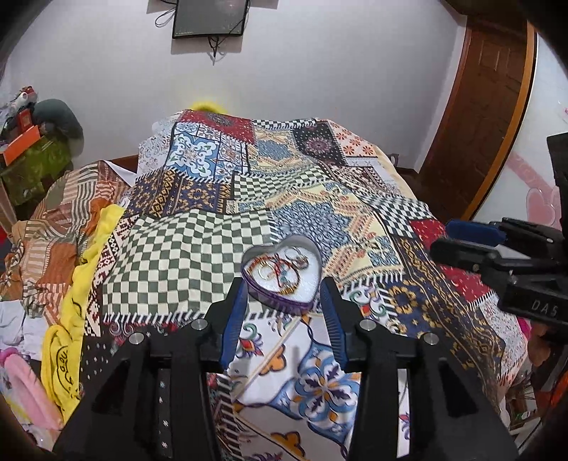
Question: Depth of the patchwork bedspread at <177, 255> from the viewer (centimetres)? Tell me briefly.
Answer: 25.8 cm, roughly.

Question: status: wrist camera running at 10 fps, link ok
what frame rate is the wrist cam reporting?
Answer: 10 fps

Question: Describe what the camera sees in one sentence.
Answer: Black gripper jaws reach over a patchwork-covered bed holding a bowl of small banded items, with a second gripper at the right and clutter at the left.

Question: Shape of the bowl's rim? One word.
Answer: round

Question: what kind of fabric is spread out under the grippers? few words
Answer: a multicoloured patchwork cover

